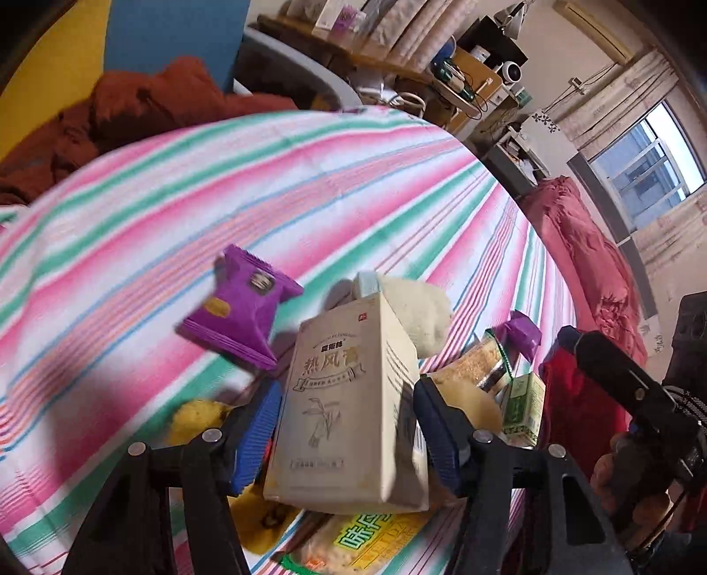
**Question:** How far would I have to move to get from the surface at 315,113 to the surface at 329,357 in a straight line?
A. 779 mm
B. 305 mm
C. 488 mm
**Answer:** B. 305 mm

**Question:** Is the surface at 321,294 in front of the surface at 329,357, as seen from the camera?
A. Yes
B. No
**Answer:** B. No

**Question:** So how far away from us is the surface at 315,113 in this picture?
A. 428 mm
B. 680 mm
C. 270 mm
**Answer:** C. 270 mm

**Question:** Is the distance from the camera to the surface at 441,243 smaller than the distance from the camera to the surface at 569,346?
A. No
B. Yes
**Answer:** A. No

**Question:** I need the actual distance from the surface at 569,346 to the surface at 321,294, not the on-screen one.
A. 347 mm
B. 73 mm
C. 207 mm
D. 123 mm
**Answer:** C. 207 mm

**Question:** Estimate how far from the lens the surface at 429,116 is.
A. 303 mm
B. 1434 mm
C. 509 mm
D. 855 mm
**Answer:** B. 1434 mm

